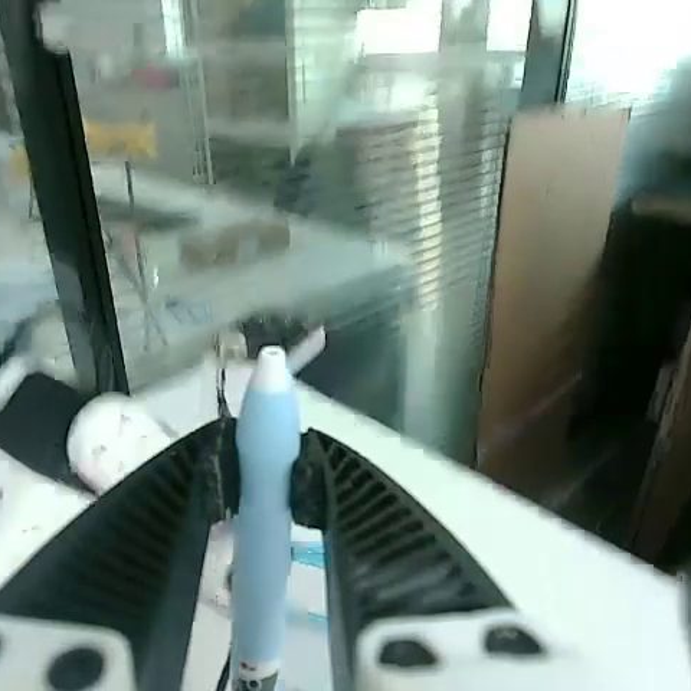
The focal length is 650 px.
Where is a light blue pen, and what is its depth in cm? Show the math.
Pixel: (259, 504)
Edges: (236, 517), (290, 519)
Size in pixels = √((290 - 236)² + (519 - 517)²) = 54 px
Physical size ≈ 1.1 cm
Depth = focal length × physical size / size in pixels = 650 × 1.1 / 54 = 13.2 cm
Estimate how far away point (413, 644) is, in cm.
7.6
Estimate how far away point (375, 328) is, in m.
1.192
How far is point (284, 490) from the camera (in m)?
0.131
